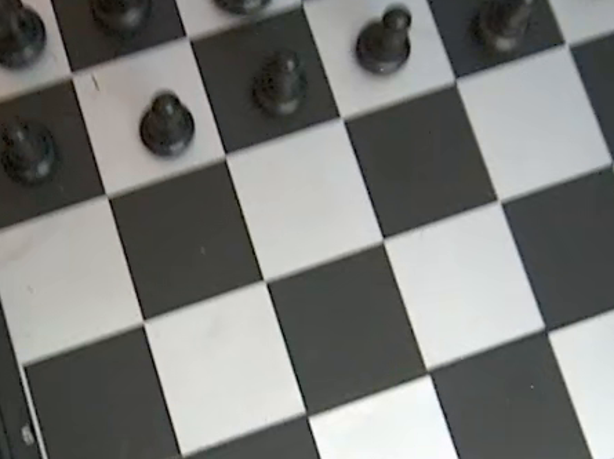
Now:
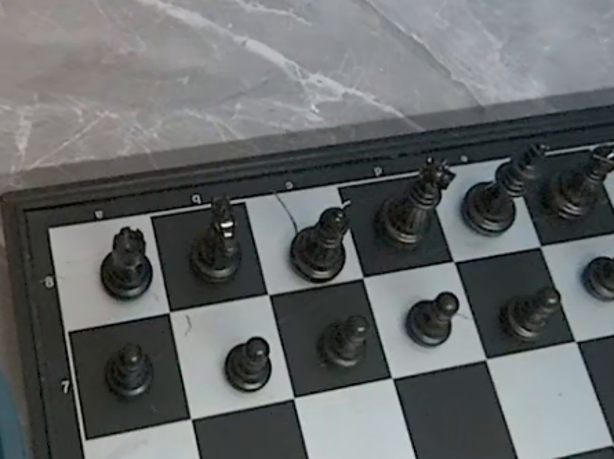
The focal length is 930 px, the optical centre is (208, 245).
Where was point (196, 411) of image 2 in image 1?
[112, 185]
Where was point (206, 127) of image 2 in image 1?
out of view
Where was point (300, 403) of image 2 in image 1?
[232, 161]
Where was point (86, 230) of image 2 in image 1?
out of view
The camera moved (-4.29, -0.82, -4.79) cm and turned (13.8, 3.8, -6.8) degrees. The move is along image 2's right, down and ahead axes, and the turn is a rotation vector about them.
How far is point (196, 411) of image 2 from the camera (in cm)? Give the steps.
Match in image 1: (112, 185)
Lens distortion: small, but non-square pixels can throw off triangulation
Depth by eye ≈ 30.7 cm
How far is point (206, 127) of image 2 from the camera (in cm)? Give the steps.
Match in image 1: out of view, so can't triangulate
Depth by eye ≈ 37.4 cm
